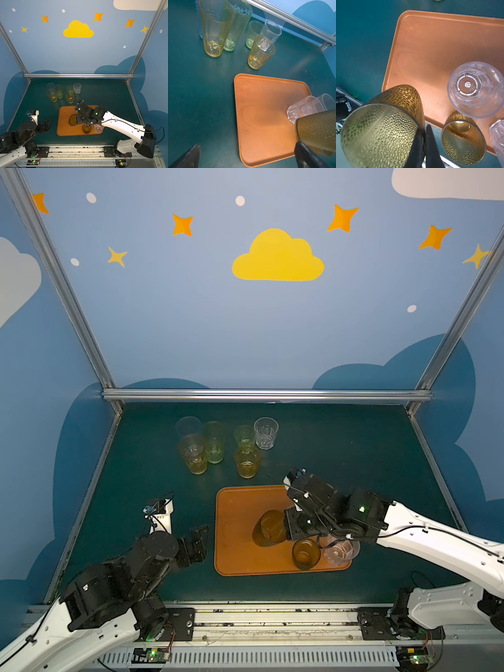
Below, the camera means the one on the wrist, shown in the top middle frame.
tool tip to the orange-brown tray @ (259,109) along axis	20.2 cm
the orange-brown tray @ (259,109) horizontal offset from tool tip	4.7 cm to the right
